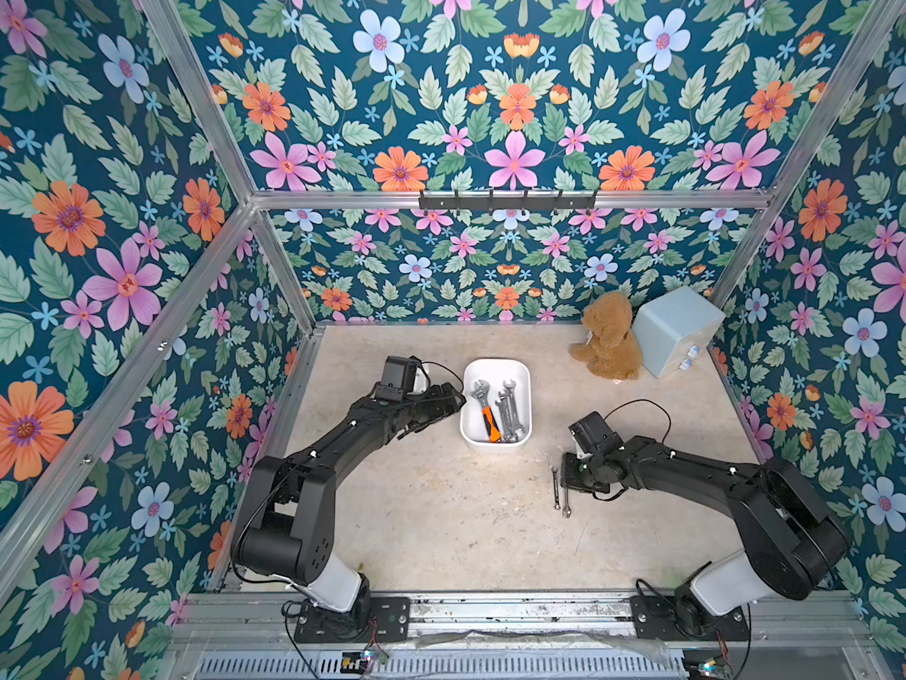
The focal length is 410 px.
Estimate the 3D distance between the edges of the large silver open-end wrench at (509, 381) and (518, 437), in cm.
15.7
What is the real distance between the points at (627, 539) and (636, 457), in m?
0.30
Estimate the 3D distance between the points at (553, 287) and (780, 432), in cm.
65.4
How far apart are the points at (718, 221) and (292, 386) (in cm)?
118.0
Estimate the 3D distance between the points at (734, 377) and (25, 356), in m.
1.40
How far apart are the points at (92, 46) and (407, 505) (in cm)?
91.2
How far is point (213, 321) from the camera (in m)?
0.86
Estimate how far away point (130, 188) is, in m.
0.66
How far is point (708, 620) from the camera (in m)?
0.64
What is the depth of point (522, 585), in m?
0.79
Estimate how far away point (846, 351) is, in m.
0.79
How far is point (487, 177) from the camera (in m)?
0.93
